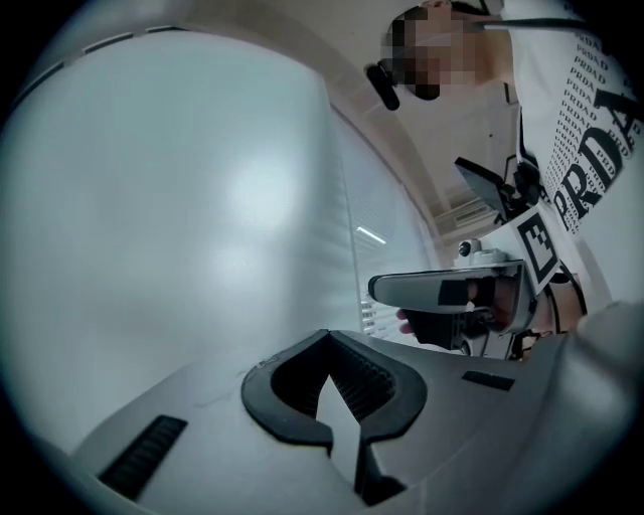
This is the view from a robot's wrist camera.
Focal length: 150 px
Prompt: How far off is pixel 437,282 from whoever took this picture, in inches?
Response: around 3.8 inches

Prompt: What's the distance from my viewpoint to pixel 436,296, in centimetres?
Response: around 9.7 centimetres

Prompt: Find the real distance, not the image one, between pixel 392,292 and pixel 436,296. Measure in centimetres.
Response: around 3.5 centimetres

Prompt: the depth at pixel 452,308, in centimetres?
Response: around 8.8 centimetres

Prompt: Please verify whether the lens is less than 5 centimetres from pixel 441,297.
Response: no

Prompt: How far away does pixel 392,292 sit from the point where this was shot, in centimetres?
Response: around 12.1 centimetres

